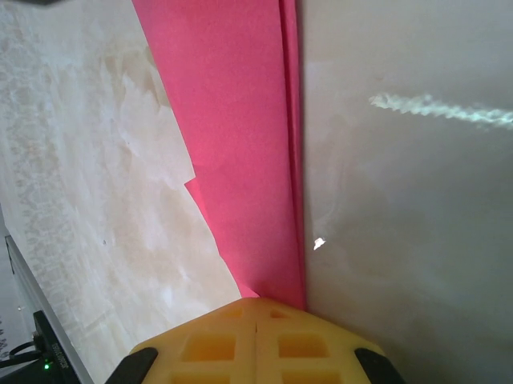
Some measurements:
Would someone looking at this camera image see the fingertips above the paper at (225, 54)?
No.
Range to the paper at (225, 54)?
Looks like 79 mm.
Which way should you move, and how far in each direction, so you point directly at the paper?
I'd say 8 mm to the left and 70 mm up.
